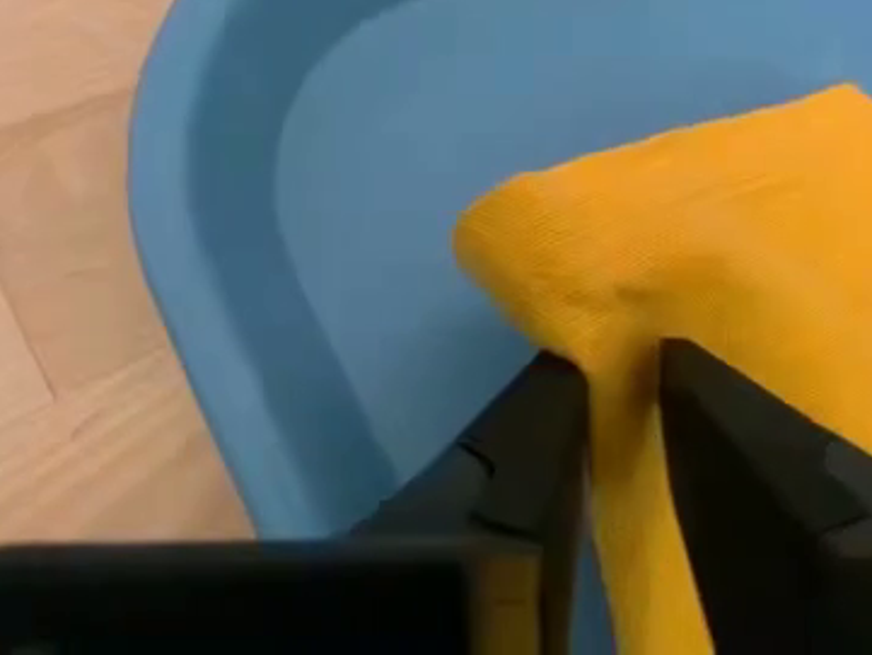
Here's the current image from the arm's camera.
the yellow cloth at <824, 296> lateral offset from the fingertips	right: 36 mm
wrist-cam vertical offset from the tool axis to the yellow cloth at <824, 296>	up: 1 mm
